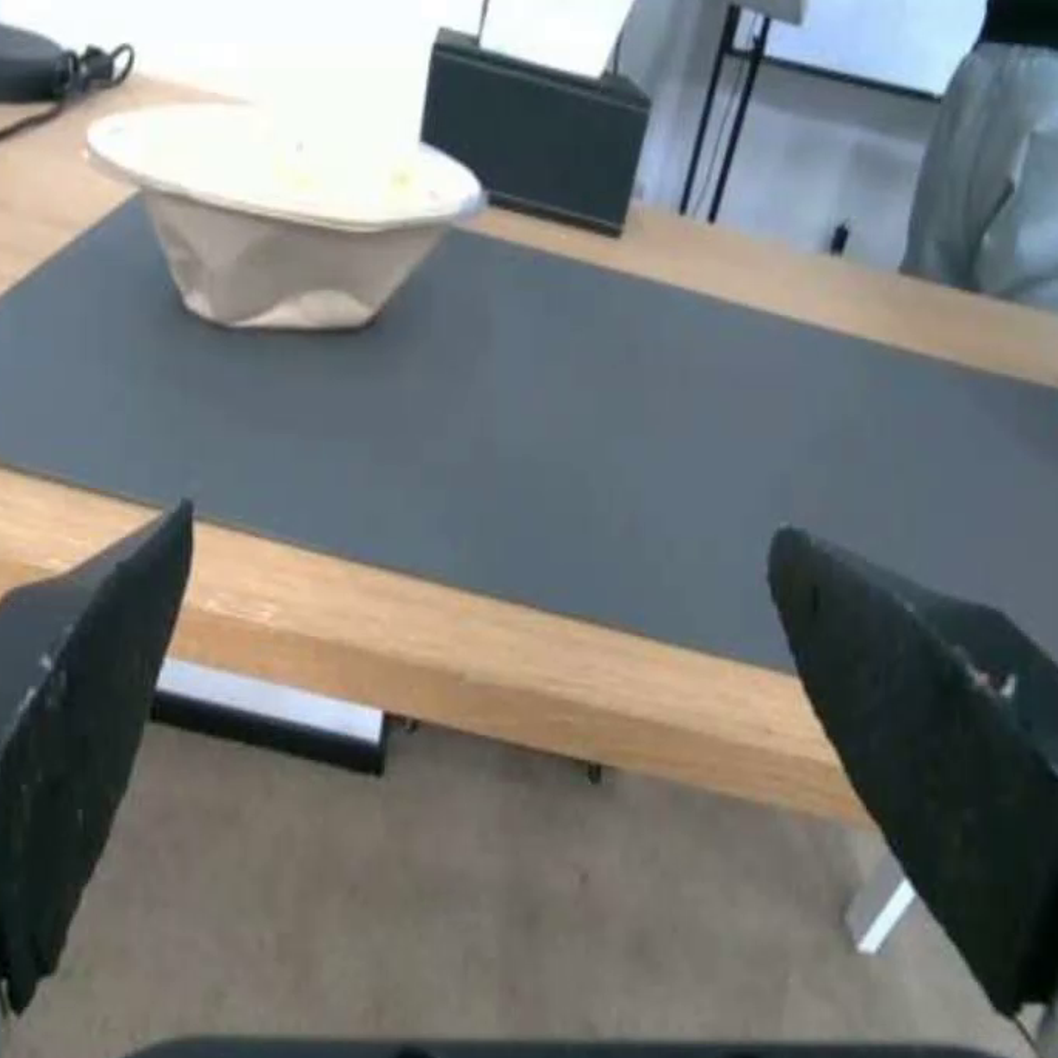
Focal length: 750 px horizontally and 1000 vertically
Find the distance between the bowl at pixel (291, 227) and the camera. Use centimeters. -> 36
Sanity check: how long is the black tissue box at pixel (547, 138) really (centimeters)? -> 19
